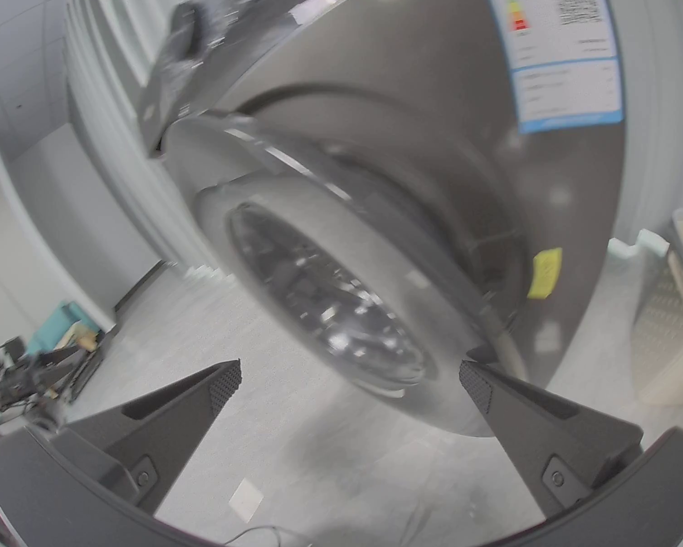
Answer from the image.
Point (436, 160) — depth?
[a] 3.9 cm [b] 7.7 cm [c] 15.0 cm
[c] 15.0 cm
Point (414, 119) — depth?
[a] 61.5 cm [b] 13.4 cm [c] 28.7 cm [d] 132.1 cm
[b] 13.4 cm
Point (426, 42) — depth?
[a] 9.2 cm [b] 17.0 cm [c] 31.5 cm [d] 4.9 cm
[a] 9.2 cm
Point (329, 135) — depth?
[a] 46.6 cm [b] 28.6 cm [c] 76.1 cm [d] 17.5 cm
[d] 17.5 cm
